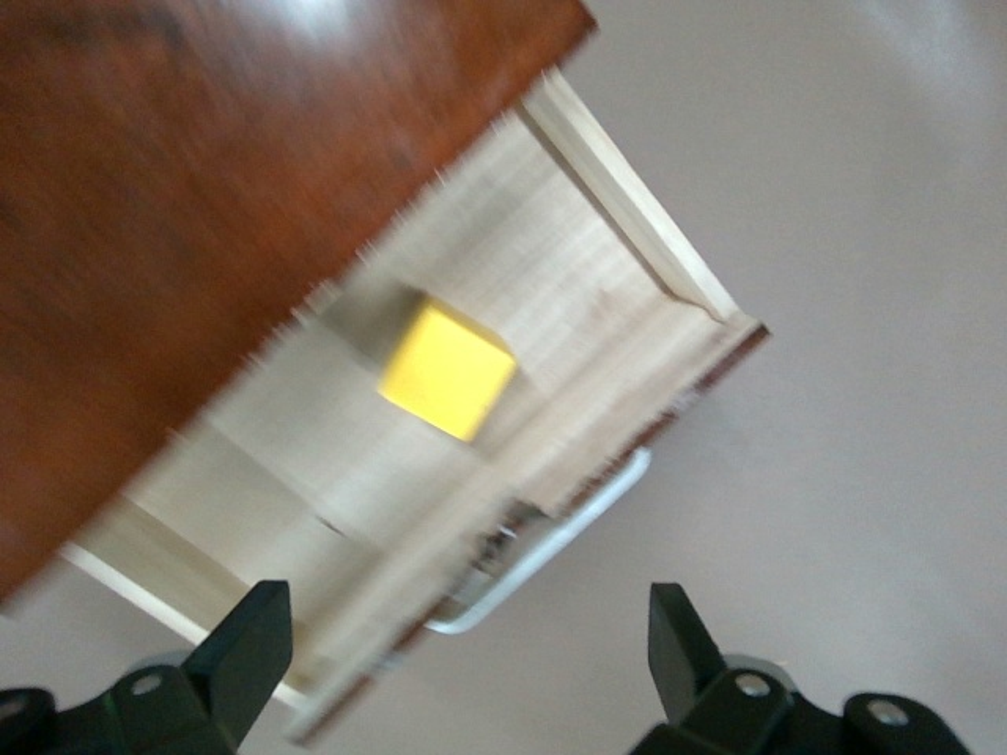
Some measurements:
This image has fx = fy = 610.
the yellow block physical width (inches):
2.3
